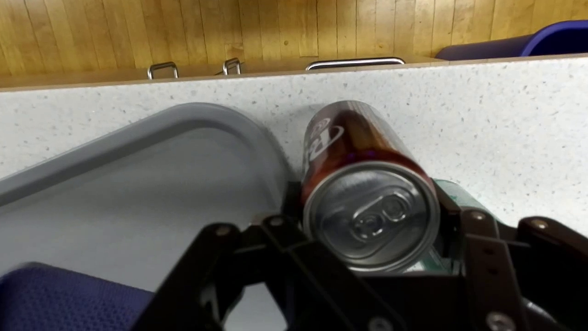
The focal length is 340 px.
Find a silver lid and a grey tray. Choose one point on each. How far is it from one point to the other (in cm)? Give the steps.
Silver lid: pixel (372, 205), depth: about 13.8 cm
Grey tray: pixel (107, 209), depth: about 26.8 cm
Offset in the image plane: about 18.4 cm
Depth offset = 26.8 - 13.8 = 13.0 cm
Distance = sqrt(offset in the image plane^2 + depth offset^2) = sqrt(18.4^2 + 13.0^2) = 22.5 cm
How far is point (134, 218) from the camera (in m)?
0.27
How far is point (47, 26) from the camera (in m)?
1.03
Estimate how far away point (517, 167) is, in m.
0.25
